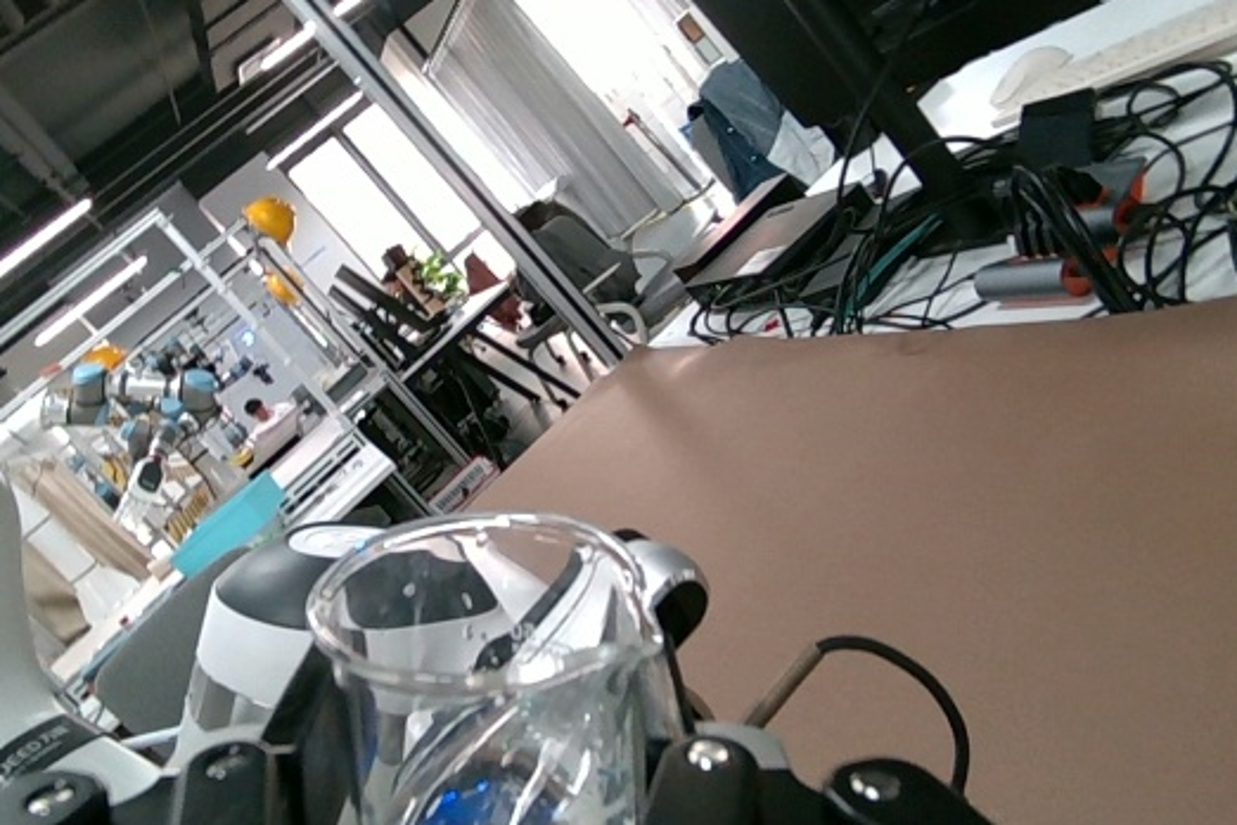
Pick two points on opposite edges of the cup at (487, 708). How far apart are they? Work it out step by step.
Physical size ≈ 4.4 cm
Edge pixels: (351, 708), (652, 708)
Size in the image = 652 - 351 = 301 px
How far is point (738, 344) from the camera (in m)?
1.096
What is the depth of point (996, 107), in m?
1.175
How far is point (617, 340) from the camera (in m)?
1.428
